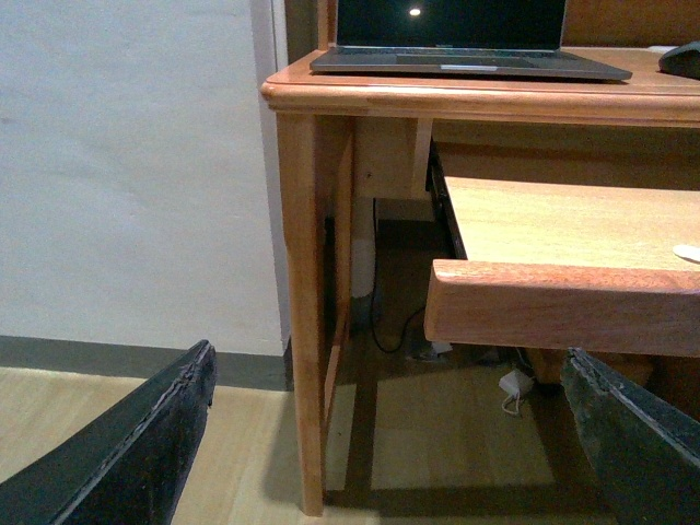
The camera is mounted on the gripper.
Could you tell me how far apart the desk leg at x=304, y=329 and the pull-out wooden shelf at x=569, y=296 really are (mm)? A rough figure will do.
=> 367
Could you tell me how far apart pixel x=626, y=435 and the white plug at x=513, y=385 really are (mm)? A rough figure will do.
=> 1000
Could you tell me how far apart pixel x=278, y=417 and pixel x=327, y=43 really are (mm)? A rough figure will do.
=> 729
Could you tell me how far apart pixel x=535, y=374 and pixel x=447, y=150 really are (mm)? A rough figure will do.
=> 762
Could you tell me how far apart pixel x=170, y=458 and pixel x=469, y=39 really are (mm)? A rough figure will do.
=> 639
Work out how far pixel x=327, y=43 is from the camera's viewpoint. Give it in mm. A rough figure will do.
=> 615
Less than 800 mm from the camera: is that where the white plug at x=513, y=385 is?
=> No
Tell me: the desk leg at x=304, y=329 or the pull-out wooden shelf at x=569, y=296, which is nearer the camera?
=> pull-out wooden shelf
